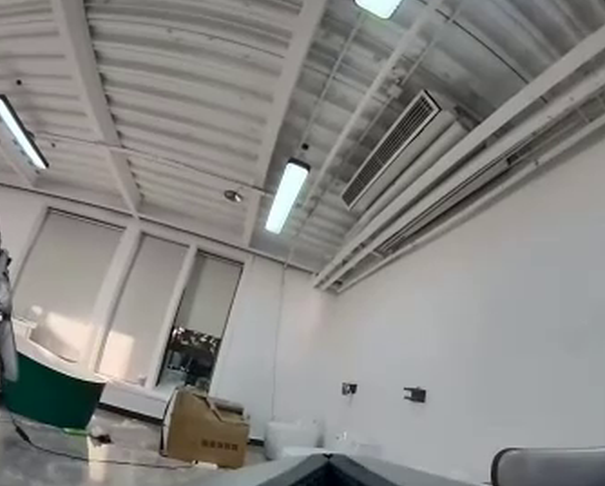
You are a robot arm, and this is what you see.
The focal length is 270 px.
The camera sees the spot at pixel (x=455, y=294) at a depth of 6.2 feet.
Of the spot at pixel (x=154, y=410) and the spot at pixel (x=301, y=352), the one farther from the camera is the spot at pixel (x=301, y=352).
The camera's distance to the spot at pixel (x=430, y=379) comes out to 5.6 feet.
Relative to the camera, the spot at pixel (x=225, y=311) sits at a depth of 12.9 feet.
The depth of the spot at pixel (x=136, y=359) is 10.7 feet.
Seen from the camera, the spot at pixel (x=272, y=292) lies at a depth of 13.5 feet.
